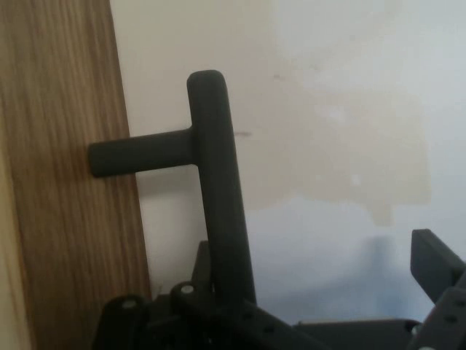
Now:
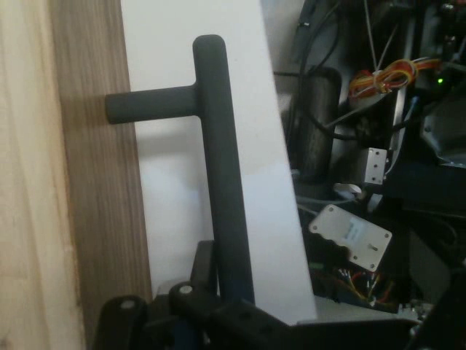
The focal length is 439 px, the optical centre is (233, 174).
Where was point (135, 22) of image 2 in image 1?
out of view
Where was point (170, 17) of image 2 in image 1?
out of view
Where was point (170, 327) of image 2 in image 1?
on the gripper
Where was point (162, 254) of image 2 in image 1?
out of view
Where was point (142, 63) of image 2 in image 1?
out of view
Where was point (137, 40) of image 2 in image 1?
out of view
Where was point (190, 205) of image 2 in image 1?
out of view
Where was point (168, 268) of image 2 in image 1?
out of view
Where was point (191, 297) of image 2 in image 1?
on the gripper
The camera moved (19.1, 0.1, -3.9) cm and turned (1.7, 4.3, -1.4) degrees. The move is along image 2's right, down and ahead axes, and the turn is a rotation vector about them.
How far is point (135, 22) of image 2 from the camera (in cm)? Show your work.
Match in image 1: out of view, so can't triangulate
Depth by eye ≈ 26.5 cm
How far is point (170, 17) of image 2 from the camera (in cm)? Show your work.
Match in image 1: out of view, so can't triangulate
Depth by eye ≈ 26.4 cm
